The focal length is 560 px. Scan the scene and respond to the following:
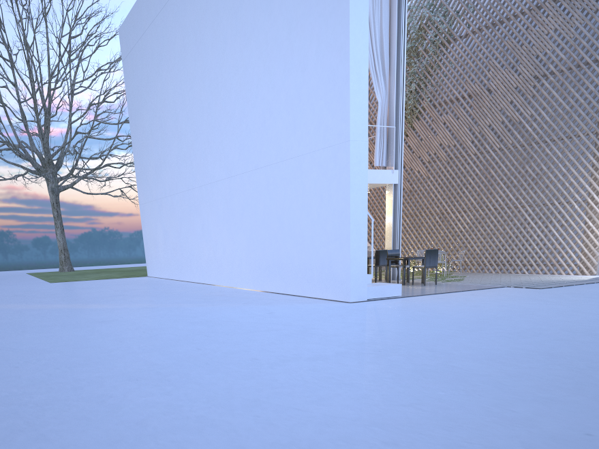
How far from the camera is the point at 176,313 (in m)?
5.17

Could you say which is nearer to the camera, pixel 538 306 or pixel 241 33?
pixel 538 306

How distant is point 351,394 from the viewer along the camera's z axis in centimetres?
214

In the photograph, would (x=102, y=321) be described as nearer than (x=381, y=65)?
Yes

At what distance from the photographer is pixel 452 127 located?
9.64m

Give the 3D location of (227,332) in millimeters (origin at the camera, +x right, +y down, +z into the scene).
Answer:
(-495, 707, 3896)

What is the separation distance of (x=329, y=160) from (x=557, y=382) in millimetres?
3839

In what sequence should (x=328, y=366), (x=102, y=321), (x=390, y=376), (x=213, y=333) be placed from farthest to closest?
(x=102, y=321)
(x=213, y=333)
(x=328, y=366)
(x=390, y=376)

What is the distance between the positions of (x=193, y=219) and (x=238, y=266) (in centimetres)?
180

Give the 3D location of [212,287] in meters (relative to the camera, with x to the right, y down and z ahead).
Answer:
(-1.25, 0.85, 8.34)

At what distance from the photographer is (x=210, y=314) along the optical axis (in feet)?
16.5

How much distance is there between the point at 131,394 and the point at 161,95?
334 inches

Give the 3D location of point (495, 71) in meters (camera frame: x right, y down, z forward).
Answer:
(2.68, -1.94, 9.08)

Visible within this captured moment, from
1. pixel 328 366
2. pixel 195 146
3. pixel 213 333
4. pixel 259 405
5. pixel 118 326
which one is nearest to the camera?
pixel 259 405

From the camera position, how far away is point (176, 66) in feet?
31.1

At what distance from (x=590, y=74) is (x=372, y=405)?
7.15 m

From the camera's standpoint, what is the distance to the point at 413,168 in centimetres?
1026

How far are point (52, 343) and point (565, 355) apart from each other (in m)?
3.12

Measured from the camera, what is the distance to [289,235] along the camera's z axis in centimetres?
652

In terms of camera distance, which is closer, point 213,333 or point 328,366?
point 328,366

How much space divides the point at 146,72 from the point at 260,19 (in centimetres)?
443

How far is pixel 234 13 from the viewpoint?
24.8 feet

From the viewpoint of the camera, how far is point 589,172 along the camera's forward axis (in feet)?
25.8
